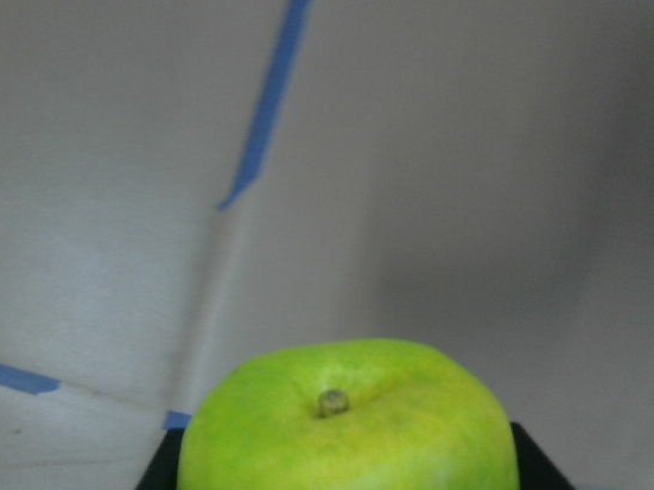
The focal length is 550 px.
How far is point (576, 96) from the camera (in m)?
0.231
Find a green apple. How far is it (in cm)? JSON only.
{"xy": [363, 434], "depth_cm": 12.4}
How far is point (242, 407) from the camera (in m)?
0.138
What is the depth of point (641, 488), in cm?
25.1
